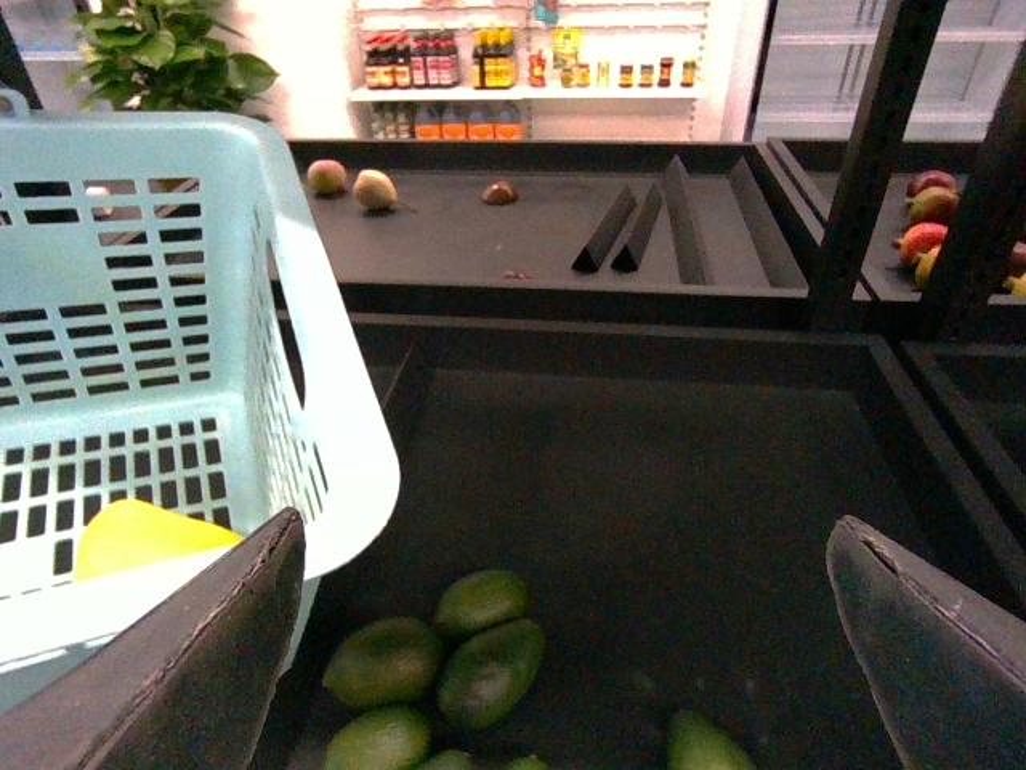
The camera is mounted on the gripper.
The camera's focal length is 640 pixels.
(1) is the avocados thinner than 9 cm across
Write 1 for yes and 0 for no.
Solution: 1
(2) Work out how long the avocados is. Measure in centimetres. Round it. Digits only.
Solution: 9
